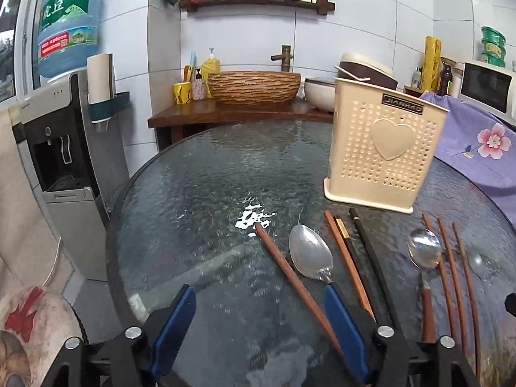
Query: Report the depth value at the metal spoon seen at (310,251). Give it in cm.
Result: Maybe 20.3cm.
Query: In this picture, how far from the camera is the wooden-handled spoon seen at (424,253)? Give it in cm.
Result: Around 19.6cm.
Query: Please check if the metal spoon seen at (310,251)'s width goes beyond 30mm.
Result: Yes
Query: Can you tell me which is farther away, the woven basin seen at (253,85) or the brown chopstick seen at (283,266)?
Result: The woven basin is the farther one.
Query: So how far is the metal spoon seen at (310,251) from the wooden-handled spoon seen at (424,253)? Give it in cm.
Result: They're about 12.8cm apart.
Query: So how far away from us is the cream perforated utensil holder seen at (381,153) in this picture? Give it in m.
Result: 0.239m.
